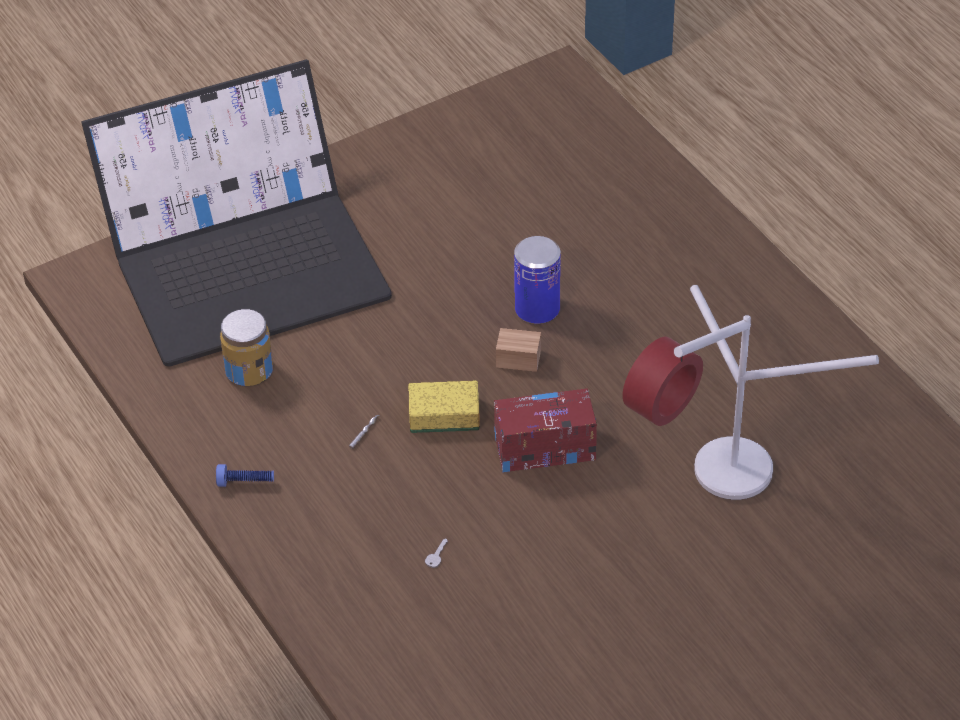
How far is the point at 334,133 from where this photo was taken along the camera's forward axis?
5.140 m

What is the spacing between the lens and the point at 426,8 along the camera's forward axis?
5.424m

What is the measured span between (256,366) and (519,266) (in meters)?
0.401

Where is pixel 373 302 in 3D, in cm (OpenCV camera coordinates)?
(-15.7, -8.5, 356.8)

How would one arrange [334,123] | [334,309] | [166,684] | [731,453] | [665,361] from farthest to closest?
[334,123], [166,684], [334,309], [731,453], [665,361]

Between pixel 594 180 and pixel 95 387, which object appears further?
pixel 95 387

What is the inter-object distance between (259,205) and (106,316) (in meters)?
0.298

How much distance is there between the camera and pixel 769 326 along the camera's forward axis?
3.529 metres

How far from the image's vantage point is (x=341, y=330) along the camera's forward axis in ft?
11.611

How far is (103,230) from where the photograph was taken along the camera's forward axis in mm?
4948

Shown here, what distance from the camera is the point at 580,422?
130.11 inches

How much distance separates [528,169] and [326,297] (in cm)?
41.7

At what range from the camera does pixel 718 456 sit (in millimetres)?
3341

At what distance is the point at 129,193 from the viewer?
11.840 ft

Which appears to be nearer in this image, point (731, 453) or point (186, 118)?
point (731, 453)

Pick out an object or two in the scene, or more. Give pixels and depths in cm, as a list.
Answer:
- laptop (229, 211): 367.0 cm
- jar (246, 347): 340.8 cm

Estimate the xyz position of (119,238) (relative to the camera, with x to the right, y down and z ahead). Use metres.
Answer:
(-0.539, -0.182, 3.624)

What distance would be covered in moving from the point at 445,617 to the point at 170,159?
2.881ft
